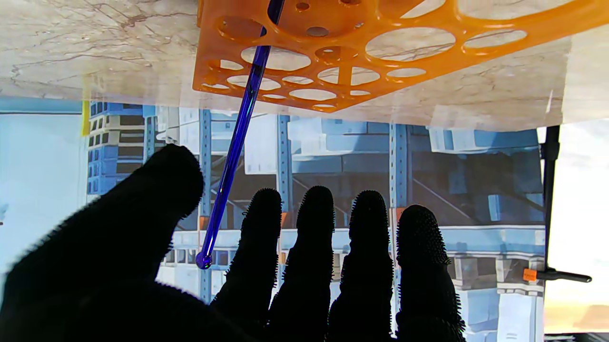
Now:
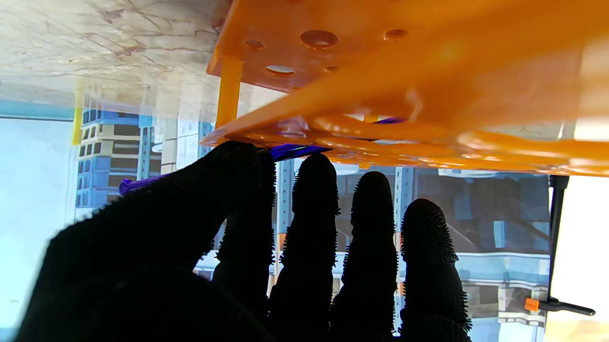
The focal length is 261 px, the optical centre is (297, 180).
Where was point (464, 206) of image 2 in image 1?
[458, 181]
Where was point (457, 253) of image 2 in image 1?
[453, 227]
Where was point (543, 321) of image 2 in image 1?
[542, 290]
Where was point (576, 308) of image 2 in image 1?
[573, 276]
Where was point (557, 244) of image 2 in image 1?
[551, 214]
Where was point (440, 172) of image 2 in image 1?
[433, 148]
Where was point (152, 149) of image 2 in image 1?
[156, 137]
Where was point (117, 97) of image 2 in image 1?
[122, 84]
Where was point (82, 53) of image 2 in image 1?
[93, 28]
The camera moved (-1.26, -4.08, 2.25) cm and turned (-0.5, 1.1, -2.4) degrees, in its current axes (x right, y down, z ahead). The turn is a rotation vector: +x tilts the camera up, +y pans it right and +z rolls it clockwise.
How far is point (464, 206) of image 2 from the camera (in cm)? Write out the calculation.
Match in image 1: (458, 181)
Lens distortion: small
Corrected for the turn = (458, 181) rotated by (0.5, -1.1, 2.4) degrees = (451, 185)
Parallax in y = 185 - 206 = -21 px
Pixels from centre = 185 - 180 = 5 px
Depth = (focal length × move down - pixels from centre × move ahead) / parallax = (261 × (-4.08) - 5 × 2.25) / (-21) = (-1064.88 - 11.25) / (-21) = -1076.13 / (-21) = 51.2 cm
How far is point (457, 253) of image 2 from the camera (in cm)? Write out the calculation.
Match in image 1: (453, 227)
Lens distortion: small
Corrected for the turn = (453, 227) rotated by (0.5, -1.1, 2.4) degrees = (444, 230)
Parallax in y = 230 - 253 = -23 px
Pixels from centre = 230 - 180 = 50 px
Depth = (focal length × move down - pixels from centre × move ahead) / parallax = (261 × (-4.08) - 50 × 2.25) / (-23) = (-1064.88 - 112.5) / (-23) = -1177.38 / (-23) = 51.2 cm
